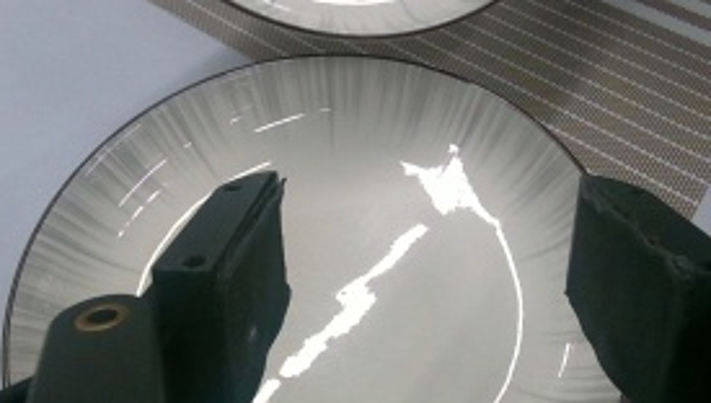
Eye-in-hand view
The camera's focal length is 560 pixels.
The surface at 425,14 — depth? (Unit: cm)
about 23.2 cm

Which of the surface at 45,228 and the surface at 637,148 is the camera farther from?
the surface at 637,148

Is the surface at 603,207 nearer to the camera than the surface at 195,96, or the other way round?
the surface at 603,207

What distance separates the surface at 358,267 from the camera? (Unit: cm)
about 20.0 cm

